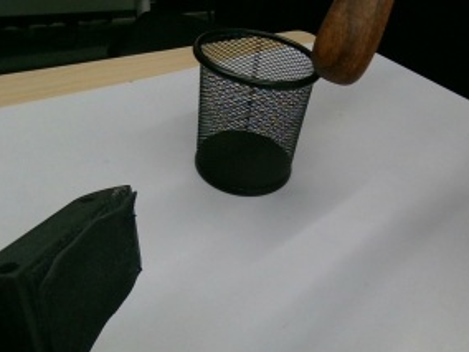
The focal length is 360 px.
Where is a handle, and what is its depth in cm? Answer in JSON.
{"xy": [350, 32], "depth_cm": 17.1}
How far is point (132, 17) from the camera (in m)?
1.977
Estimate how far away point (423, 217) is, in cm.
31.4
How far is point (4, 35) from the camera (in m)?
1.638
